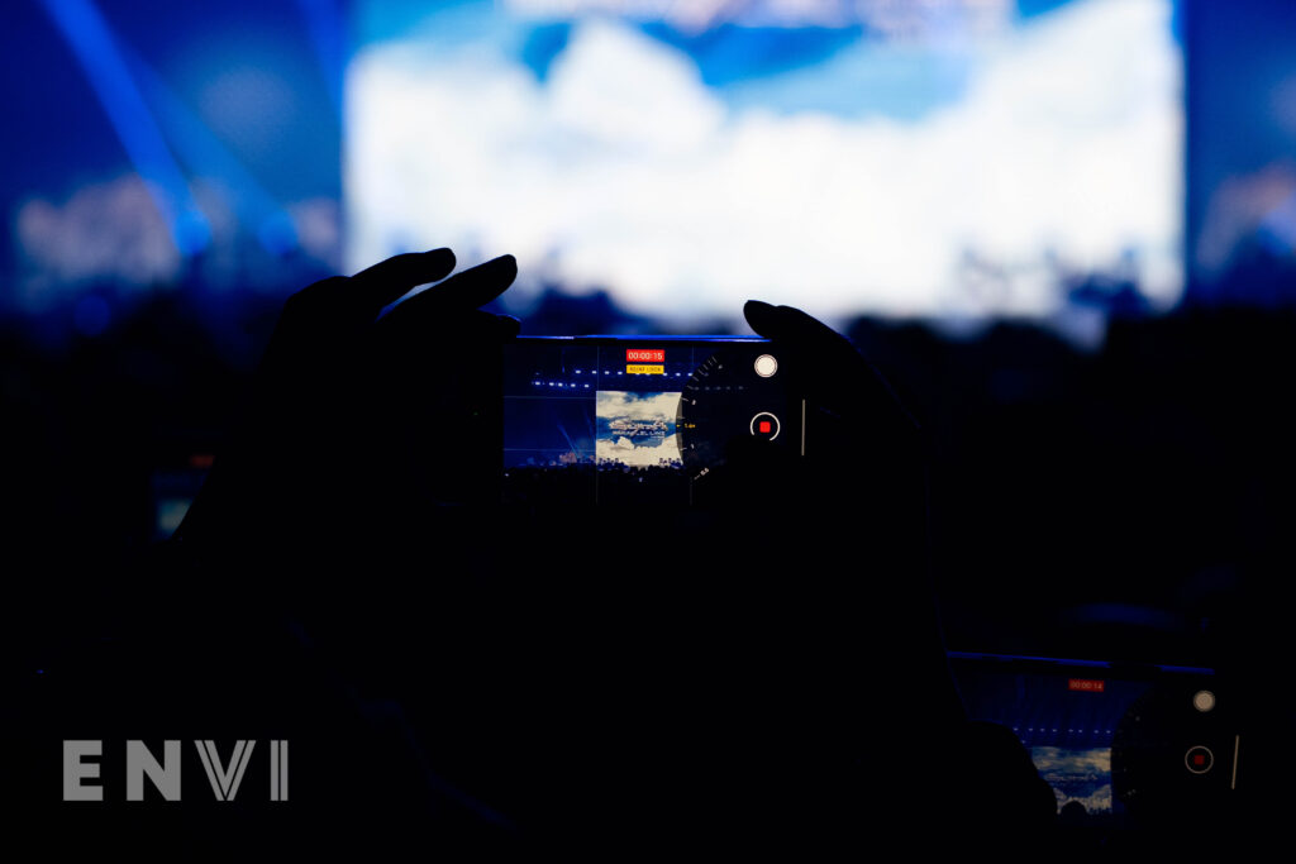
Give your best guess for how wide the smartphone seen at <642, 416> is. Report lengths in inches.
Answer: 3.1 inches
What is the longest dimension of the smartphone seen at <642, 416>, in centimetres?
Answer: 14.0 centimetres
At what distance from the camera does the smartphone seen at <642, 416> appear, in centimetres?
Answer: 52.0 centimetres
